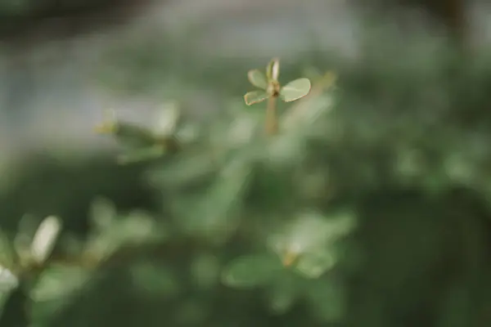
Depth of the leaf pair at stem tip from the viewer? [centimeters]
26 centimetres

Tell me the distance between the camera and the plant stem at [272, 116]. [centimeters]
31 centimetres

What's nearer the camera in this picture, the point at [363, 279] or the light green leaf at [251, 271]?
the light green leaf at [251, 271]

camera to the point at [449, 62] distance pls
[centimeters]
45 centimetres

